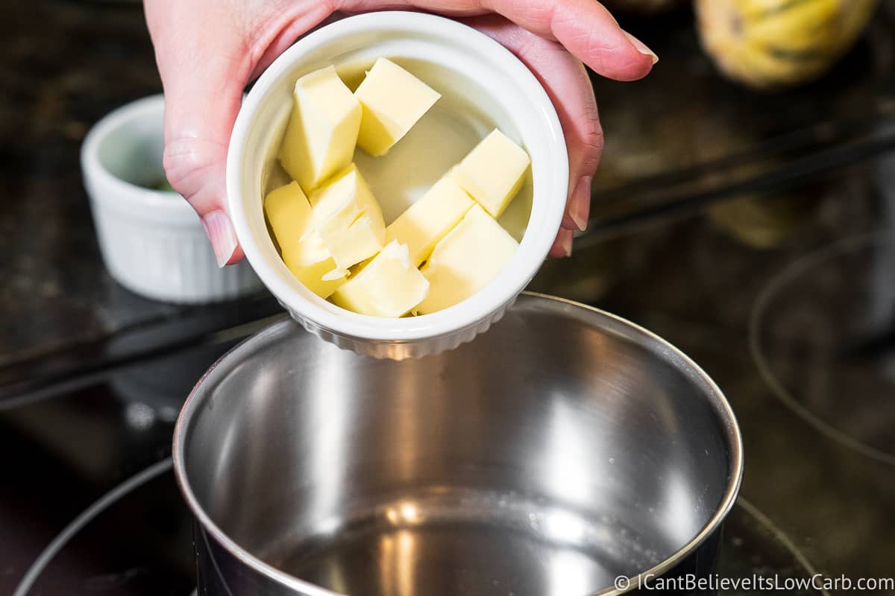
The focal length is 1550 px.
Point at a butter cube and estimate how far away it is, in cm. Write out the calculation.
Position in the image: (319, 129)
Edges: (307, 191), (332, 66)
Size in the image = √((332 − 307)² + (191 − 66)²) = 127 px
True size ≈ 3.4 cm
Distance = focal length × true size / size in the image = 1550 × 3.4 / 127 = 41.5 cm
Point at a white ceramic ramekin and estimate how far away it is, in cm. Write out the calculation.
Position in the image: (457, 84)
Edges: (323, 336), (465, 27)
Size in the image = √((465 − 323)² + (336 − 27)²) = 340 px
True size ≈ 8.9 cm
Distance = focal length × true size / size in the image = 1550 × 8.9 / 340 = 40.6 cm
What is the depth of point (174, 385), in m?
0.50
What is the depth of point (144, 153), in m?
0.56
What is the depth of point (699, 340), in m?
0.53
